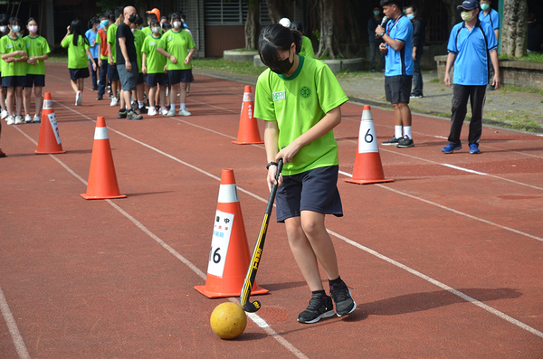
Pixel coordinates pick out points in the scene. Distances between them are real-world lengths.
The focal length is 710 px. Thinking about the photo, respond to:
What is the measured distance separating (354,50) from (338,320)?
82.5 ft

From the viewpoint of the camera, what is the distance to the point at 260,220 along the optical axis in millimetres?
6844

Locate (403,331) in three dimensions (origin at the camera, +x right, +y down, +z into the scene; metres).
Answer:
(0.76, 0.87, 4.06)

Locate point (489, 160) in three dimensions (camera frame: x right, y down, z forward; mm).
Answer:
(3033, -265, 9836)

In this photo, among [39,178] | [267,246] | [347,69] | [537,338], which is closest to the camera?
[537,338]

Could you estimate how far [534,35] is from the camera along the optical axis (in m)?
22.7

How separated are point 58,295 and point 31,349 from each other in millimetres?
925

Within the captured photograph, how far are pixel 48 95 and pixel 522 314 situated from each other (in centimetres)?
876

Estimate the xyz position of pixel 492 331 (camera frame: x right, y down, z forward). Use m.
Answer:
(1.27, 0.87, 4.04)

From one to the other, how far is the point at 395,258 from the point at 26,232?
131 inches

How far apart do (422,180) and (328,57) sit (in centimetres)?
1896

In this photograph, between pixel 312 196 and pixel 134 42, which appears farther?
pixel 134 42

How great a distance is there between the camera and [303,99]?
13.7 feet

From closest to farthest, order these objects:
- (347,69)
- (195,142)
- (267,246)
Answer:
(267,246), (195,142), (347,69)

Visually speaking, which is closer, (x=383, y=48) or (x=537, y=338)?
(x=537, y=338)

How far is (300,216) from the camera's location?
13.8ft

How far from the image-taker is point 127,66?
13.8 meters

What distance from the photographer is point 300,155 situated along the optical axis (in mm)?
4172

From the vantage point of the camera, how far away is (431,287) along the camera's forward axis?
4.85m

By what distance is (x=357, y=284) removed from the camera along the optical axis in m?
4.95

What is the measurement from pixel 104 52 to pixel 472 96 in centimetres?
1071

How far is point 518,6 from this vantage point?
18.3 m
